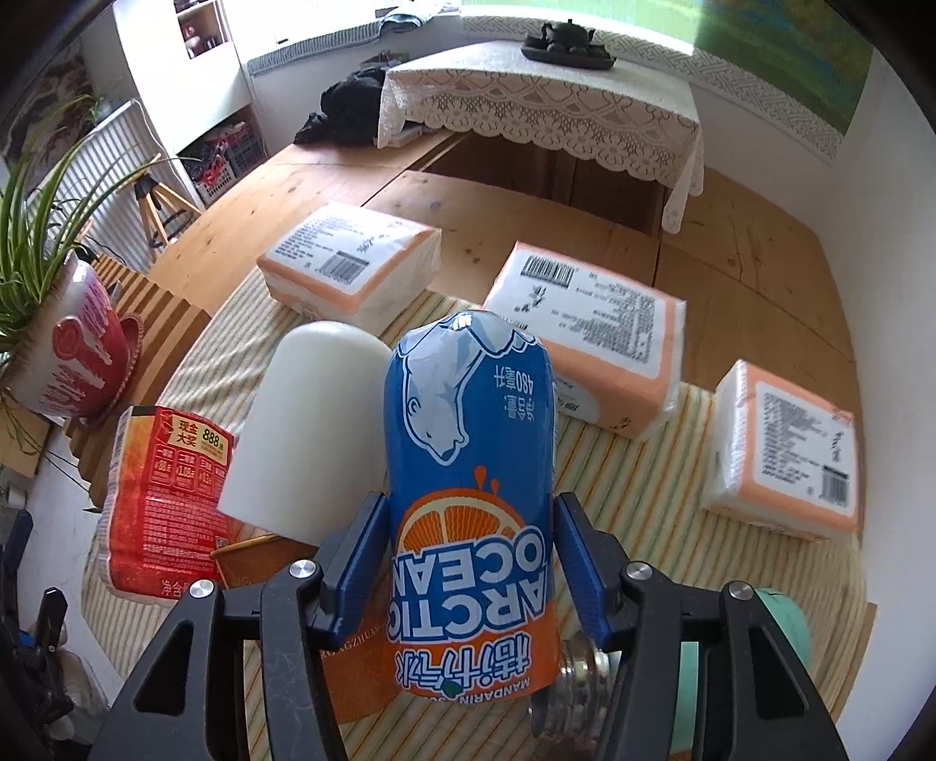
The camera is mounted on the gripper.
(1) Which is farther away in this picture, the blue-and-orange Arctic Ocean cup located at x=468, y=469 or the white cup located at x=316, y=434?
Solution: The white cup
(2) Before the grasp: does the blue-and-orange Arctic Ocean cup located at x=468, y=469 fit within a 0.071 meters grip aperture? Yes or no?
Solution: Yes
